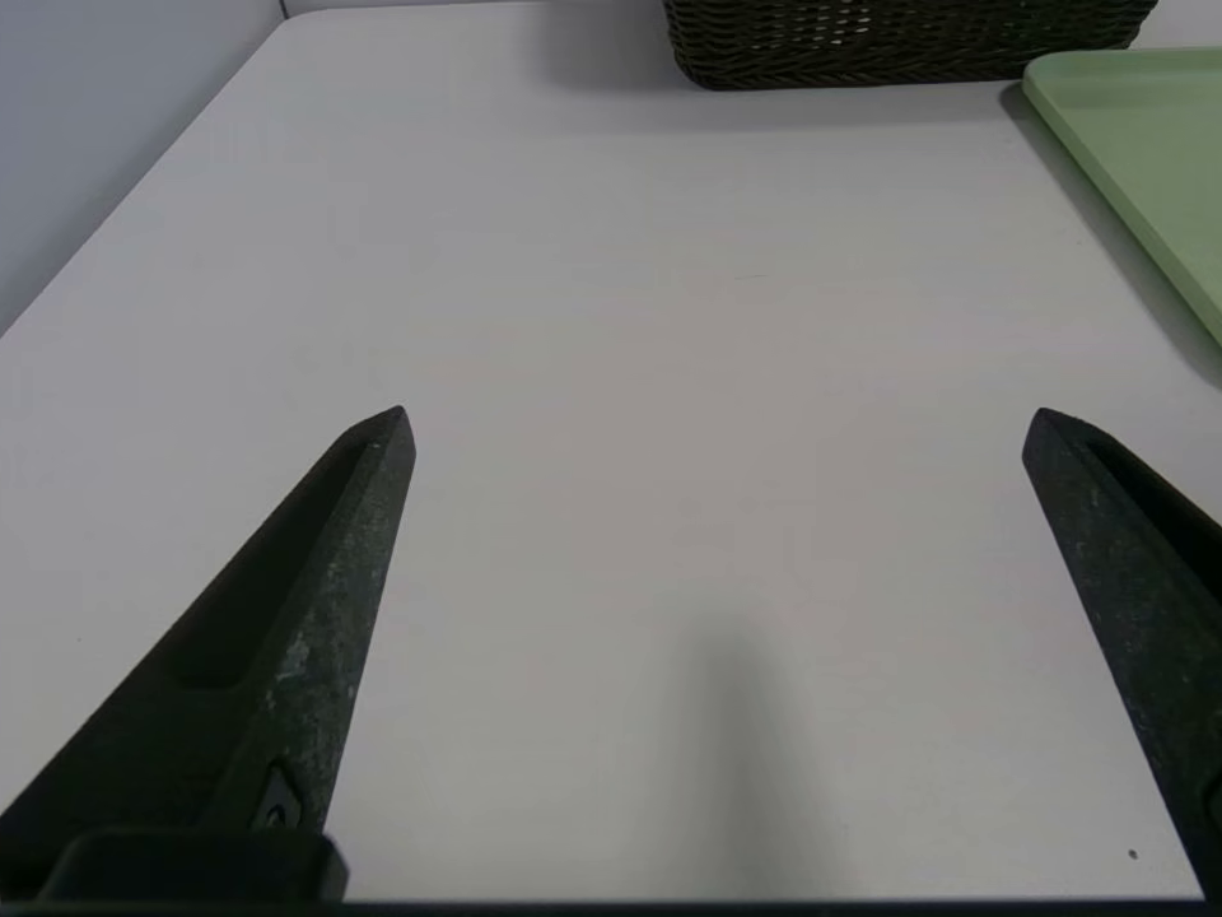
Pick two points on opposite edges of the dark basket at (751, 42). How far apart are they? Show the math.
Real size ≈ 23.1 cm
Edges: (672, 44), (1127, 44)
Apparent size = 1127 - 672 = 455 px
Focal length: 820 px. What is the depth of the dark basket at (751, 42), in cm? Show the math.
Depth = focal length · real size / apparent size = 820 · 23.1 / 455 = 41.6 cm
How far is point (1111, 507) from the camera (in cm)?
9.7
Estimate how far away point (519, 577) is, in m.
0.221
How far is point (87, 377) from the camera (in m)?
0.288
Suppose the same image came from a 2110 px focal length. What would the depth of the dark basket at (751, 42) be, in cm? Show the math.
Depth = focal length · real size / apparent size = 2110 · 23.1 / 455 = 107.1 cm
